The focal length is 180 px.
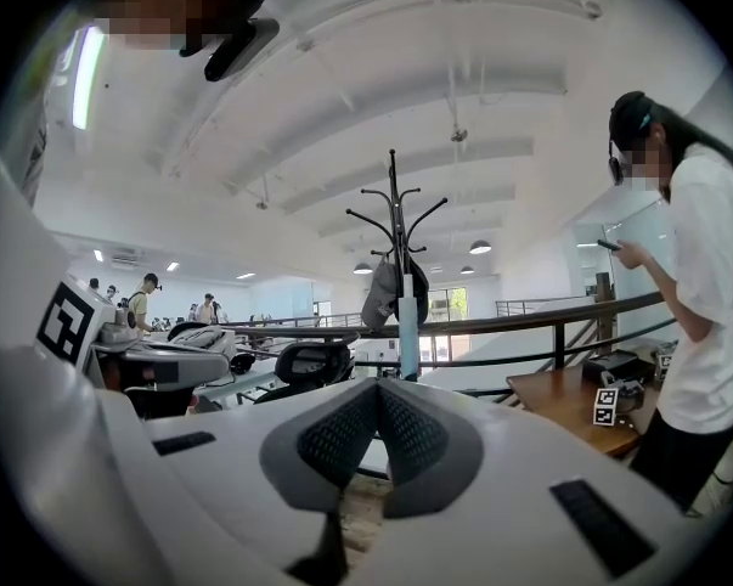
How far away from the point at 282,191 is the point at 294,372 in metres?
4.014

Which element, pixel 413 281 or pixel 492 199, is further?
pixel 492 199

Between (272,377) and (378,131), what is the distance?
3.446 m

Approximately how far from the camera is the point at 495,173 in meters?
2.873

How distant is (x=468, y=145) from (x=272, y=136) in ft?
10.423

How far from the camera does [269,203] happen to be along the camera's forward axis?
369.9 centimetres

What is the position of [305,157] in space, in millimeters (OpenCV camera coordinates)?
(-1081, -2351, 2711)

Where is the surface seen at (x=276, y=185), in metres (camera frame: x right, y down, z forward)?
(-1.821, -2.148, 3.203)

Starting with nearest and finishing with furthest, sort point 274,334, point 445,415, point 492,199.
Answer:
1. point 445,415
2. point 274,334
3. point 492,199

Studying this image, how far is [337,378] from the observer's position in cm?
61.8

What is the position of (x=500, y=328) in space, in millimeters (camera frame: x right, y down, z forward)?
(710, 192, 830)

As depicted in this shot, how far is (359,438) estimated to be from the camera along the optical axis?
82 millimetres

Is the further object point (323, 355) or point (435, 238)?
point (435, 238)

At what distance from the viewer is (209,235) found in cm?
351.0

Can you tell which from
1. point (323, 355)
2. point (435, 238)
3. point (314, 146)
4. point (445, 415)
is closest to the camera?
point (445, 415)

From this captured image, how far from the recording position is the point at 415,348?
0.587 meters

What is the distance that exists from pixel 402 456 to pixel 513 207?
18.137ft

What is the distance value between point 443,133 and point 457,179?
3.818 feet

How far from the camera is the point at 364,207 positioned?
431.9 centimetres

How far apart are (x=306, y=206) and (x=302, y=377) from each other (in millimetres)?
4192

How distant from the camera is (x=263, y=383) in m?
1.069

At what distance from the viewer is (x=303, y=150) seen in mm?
2490

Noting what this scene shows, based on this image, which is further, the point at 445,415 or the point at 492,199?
the point at 492,199
